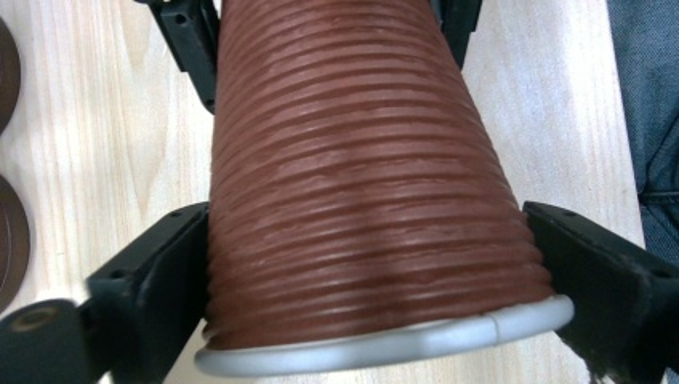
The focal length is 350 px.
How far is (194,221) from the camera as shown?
0.262ft

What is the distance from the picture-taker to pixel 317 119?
6.2cm

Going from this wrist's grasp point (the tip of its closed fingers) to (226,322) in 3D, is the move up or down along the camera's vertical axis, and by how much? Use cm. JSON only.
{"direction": "down", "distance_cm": 1.7}

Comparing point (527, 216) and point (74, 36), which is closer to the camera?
point (527, 216)

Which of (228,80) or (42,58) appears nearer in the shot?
(228,80)

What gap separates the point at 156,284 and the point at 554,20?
0.687 feet

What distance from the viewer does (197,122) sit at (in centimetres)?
19.5

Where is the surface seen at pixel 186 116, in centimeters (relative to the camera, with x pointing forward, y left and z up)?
(19.6, 8.6, 4.3)

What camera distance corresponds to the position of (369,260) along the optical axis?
55 millimetres

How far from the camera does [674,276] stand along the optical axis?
5.8 cm

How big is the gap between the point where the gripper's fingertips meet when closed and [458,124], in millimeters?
51

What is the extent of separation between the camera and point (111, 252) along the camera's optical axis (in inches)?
7.76

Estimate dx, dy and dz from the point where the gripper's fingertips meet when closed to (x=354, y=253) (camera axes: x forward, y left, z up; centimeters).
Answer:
(-5.8, 0.7, -0.2)

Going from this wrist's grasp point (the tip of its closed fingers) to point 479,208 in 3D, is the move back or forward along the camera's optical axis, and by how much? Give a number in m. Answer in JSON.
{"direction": "back", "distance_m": 0.050}

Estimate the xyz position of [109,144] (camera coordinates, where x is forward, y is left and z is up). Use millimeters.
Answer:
(200, 133, 28)

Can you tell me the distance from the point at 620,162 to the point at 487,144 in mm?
140

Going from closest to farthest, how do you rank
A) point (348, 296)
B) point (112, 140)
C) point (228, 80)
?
point (348, 296)
point (228, 80)
point (112, 140)

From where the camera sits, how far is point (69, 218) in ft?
0.660

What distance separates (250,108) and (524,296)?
0.204ft

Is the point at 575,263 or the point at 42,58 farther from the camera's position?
the point at 42,58

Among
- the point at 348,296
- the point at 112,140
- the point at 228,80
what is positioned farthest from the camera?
the point at 112,140

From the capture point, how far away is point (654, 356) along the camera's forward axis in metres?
0.061

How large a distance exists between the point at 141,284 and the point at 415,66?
0.215ft

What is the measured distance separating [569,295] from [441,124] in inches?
1.83

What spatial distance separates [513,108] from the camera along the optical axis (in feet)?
0.577

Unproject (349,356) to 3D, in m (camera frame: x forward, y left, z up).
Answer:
(0.051, -0.002, -0.024)

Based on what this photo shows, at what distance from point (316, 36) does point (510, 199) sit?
0.168 feet
